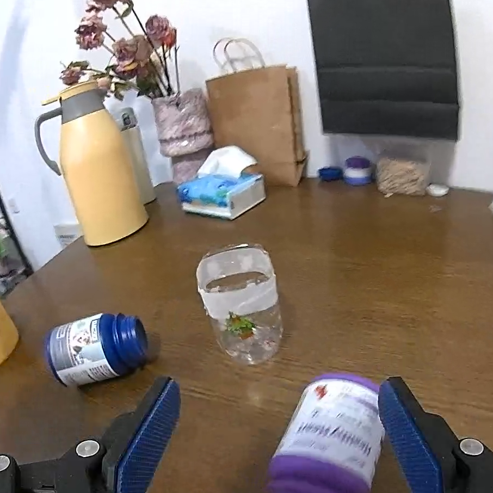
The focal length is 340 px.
Which direction, right or left from the camera's perspective, does the yellow jug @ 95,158 travel if someone pushes it directly away from the purple bottle @ 322,468?

Left

If the yellow jug tows the purple bottle @ 322,468 behind it, which way is the pair heading in the image, right or left?

Left

Suppose a lens blur is added that grows stronger with distance from the camera. Which of the purple bottle @ 322,468 or the yellow jug would be less blurred?

The purple bottle

